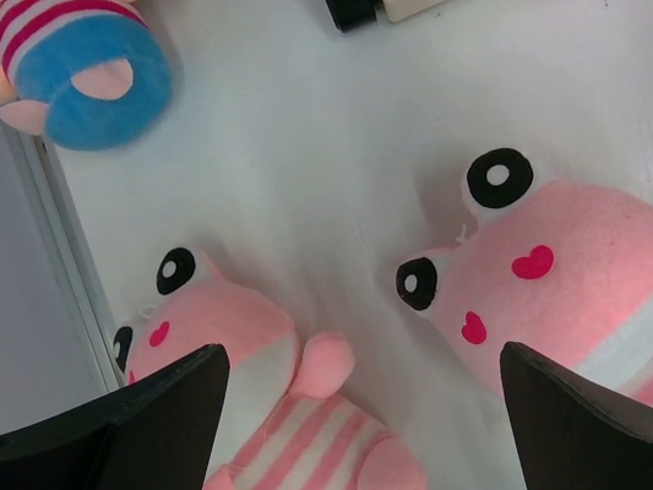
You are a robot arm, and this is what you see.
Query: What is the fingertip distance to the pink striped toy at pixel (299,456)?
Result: 4.7 inches
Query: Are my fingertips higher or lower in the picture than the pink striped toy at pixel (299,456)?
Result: higher
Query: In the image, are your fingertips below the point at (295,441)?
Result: no
